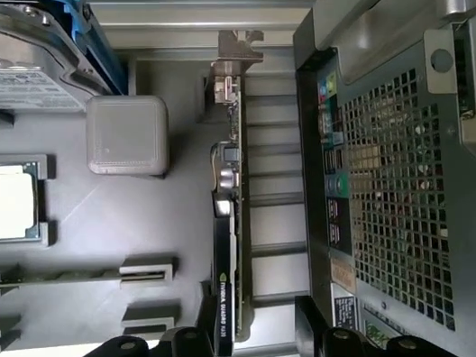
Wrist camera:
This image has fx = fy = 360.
Sliding the camera sideways to get the CPU out of the shot quickest, which way should it move, left or right? Answer: right
In a camera frame with z pointing forward, is the z-offset from the grey block at pixel 127,135 to the CPU negative or positive? Answer: positive
Taking horizontal pixel position as a number rising toward the right, does the grey block at pixel 127,135 score higher than the gpu? Answer: no
Which way, right or left in the image, would the CPU be shoved if the gpu were pushed straight into it? Answer: left
